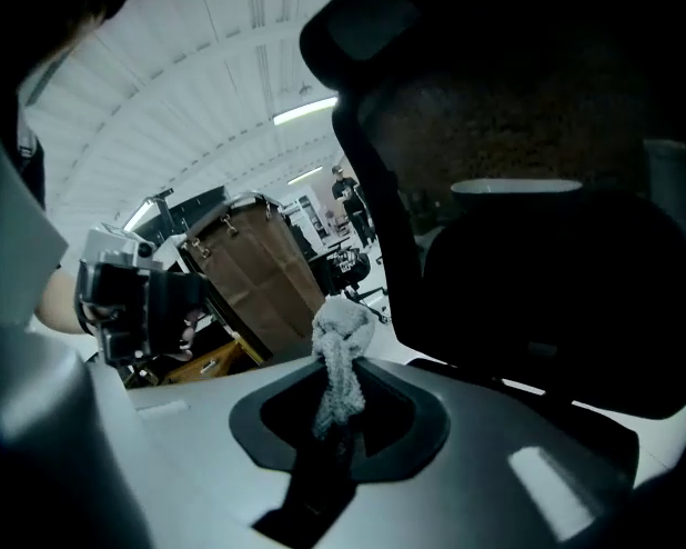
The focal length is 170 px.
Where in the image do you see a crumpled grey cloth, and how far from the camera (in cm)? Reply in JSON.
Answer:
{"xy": [342, 360], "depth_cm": 9.7}

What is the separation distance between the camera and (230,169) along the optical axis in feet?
8.900

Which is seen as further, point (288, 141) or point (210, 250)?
point (288, 141)

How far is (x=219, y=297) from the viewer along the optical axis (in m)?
0.506

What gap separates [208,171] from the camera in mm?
2338

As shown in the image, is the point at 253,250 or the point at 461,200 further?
the point at 253,250

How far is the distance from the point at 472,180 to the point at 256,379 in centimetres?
23.5

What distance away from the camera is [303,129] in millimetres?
2710

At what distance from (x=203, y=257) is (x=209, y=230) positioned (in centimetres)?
9.0

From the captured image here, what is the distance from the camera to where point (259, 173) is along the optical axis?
351.6 cm

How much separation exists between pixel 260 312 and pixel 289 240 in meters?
0.314

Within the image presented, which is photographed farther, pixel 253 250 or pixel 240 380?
pixel 253 250

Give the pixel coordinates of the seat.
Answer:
(544, 311)

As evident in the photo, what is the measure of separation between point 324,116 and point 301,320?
3.792 meters

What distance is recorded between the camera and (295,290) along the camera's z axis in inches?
22.74

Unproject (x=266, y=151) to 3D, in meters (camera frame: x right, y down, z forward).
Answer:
(-1.579, -2.527, 2.840)

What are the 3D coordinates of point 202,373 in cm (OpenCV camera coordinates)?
(-44.6, 31.7, 39.9)

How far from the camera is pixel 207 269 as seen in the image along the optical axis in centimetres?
47.2

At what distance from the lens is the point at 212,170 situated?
7.857 ft
